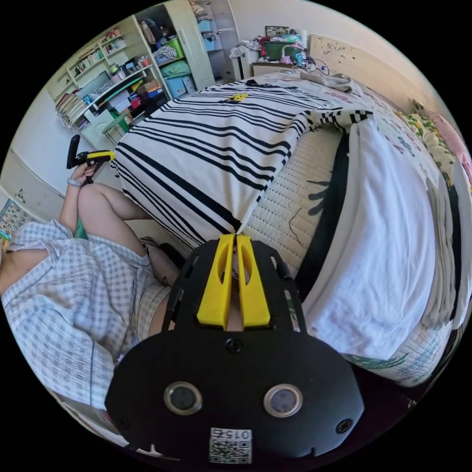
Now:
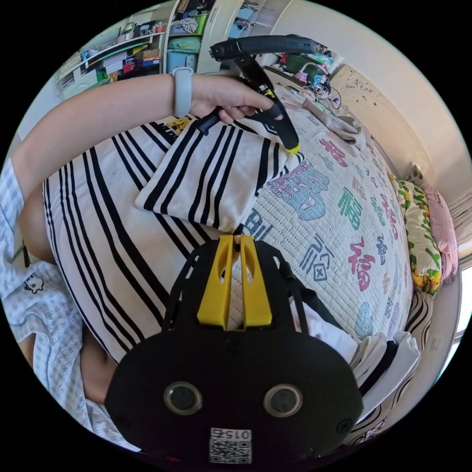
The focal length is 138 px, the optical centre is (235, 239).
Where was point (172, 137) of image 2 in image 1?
[233, 101]
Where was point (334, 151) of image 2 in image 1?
[338, 97]
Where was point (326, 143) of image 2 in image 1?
[330, 93]
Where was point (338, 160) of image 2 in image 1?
[345, 100]
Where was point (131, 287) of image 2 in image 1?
[246, 145]
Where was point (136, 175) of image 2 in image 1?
[222, 114]
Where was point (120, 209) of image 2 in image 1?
[220, 124]
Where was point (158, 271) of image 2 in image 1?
[264, 137]
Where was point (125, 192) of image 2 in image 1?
[220, 120]
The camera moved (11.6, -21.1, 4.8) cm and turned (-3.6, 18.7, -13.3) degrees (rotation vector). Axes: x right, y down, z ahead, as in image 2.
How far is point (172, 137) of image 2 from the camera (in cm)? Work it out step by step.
Same point in image 1: (233, 101)
Lens distortion: too large to triangulate
Depth by eye ≈ 19.7 cm
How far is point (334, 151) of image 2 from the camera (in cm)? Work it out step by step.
Same point in image 1: (338, 97)
Lens distortion: too large to triangulate
Depth by eye ≈ 31.9 cm
